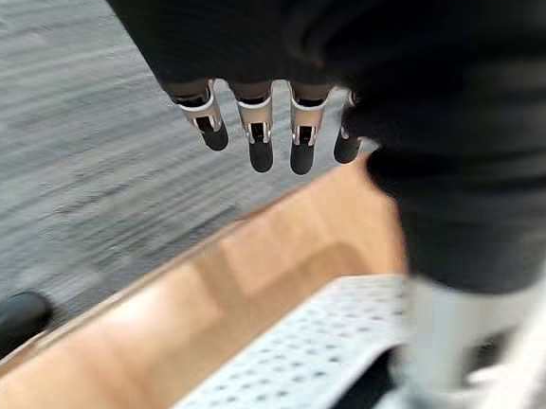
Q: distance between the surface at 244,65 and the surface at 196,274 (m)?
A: 0.147 meters
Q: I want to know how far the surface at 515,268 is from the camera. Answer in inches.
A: About 2.9 inches.
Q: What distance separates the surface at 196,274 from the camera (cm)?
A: The camera is 19.6 centimeters from the surface at 196,274.
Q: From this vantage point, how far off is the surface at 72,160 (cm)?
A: Depth: 52.0 centimeters.
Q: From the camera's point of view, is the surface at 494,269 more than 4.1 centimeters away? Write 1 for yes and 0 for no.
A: 1
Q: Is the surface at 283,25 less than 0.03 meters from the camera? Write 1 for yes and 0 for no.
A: 0
